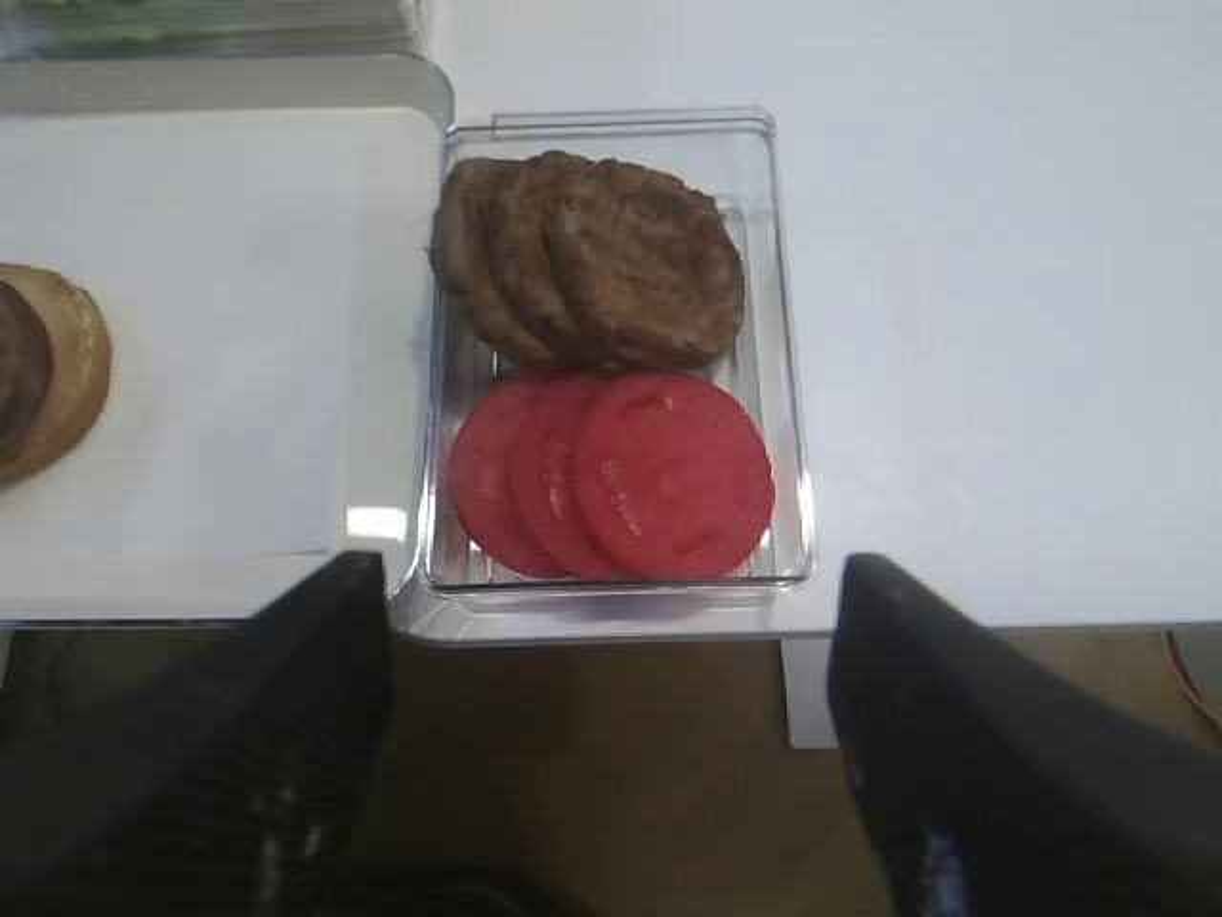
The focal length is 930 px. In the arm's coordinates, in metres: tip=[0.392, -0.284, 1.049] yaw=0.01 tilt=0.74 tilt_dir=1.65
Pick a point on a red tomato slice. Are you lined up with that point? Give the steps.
Red tomato slice: pixel (673, 472)
Where the gripper would land, going straight down: (658, 765)
Offset right in the picture ≈ 0.011 m
Offset up in the picture ≈ 0.088 m
Picture right, in the arm's axes = (cos(yaw), sin(yaw)) = (cos(0.01), sin(0.01)) = (1.000, 0.010)
Picture up, in the arm's axes = (-sin(yaw), cos(yaw)) = (-0.010, 1.000)
Move = offset right × picture right + offset up × picture up = 0.011 × (1.000, 0.010) + 0.088 × (-0.010, 1.000) = (0.010, 0.088) m
Goal = tip + move = (0.392, -0.284) + (0.010, 0.088) = (0.402, -0.196) m
Length of the move = √(0.010² + 0.088²) = 0.089 m
Lined up (within 0.02 m)? 0.089 ≥ 0.02, so no
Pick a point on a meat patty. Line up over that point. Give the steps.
Meat patty: pixel (646, 266)
Where the gripper would land, going straight down: (658, 765)
Offset right in the picture ≈ 0.003 m
Offset up in the picture ≈ 0.166 m
Picture right, in the arm's axes = (cos(yaw), sin(yaw)) = (cos(0.01), sin(0.01)) = (1.000, 0.010)
Picture up, in the arm's axes = (-sin(yaw), cos(yaw)) = (-0.010, 1.000)
Move = offset right × picture right + offset up × picture up = 0.003 × (1.000, 0.010) + 0.166 × (-0.010, 1.000) = (0.001, 0.166) m
Goal = tip + move = (0.392, -0.284) + (0.001, 0.166) = (0.393, -0.118) m
Length of the move = √(0.001² + 0.166²) = 0.166 m
Lined up to begin with (within 0.02 m)? 0.166 ≥ 0.02, so no
